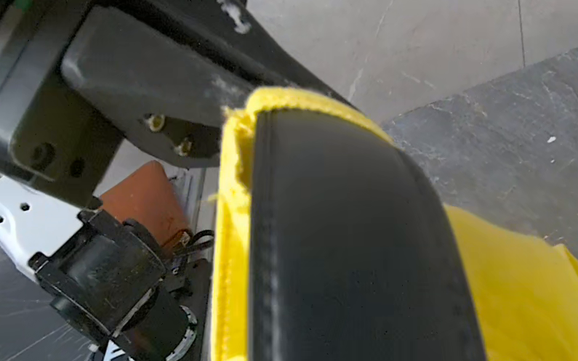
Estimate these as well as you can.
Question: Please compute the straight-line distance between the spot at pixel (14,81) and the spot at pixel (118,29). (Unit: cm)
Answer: My estimate is 2.8 centimeters.

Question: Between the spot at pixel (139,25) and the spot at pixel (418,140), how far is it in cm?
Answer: Roughly 48.1 centimeters in a straight line.

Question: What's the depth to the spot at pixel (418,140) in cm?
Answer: Somewhere near 58.7 centimeters.

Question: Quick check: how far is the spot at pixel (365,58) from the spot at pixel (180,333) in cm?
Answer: That's roughly 41.0 centimeters.

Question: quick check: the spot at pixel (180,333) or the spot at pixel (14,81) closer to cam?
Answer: It's the spot at pixel (14,81).

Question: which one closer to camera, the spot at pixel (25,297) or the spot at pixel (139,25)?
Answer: Pretty sure it's the spot at pixel (139,25).

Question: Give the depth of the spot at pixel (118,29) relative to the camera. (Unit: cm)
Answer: Around 14.8 centimeters.

